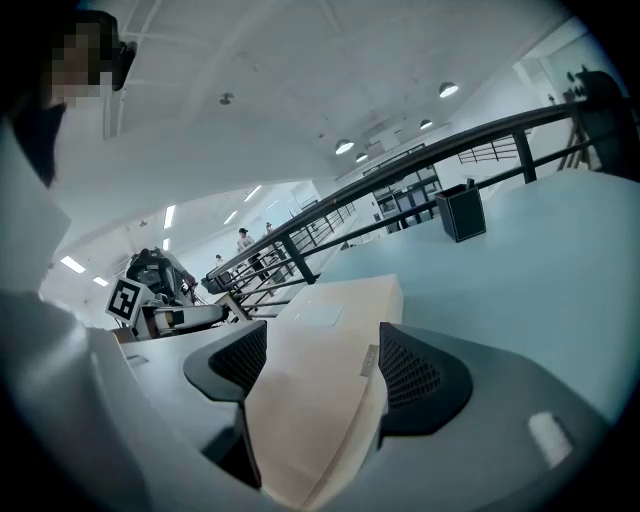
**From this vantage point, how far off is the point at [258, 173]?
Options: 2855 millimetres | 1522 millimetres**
2855 millimetres

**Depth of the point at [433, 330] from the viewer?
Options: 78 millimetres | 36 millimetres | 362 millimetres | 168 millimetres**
168 millimetres

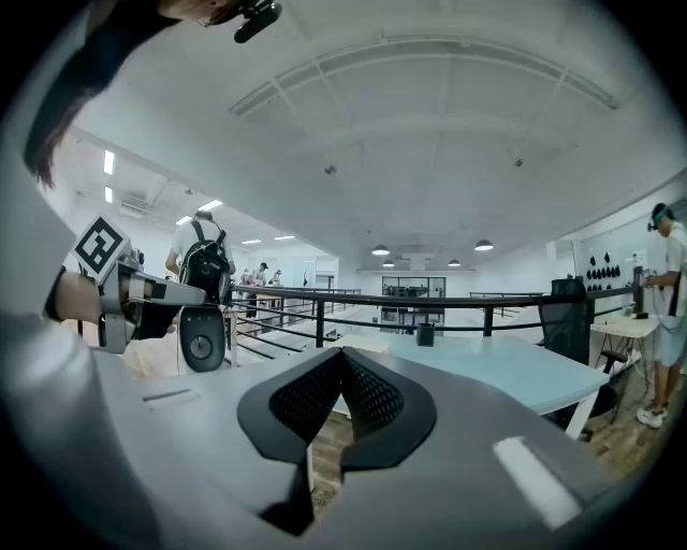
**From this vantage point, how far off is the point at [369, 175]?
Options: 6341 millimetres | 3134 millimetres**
3134 millimetres

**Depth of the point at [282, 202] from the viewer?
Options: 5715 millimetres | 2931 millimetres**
2931 millimetres

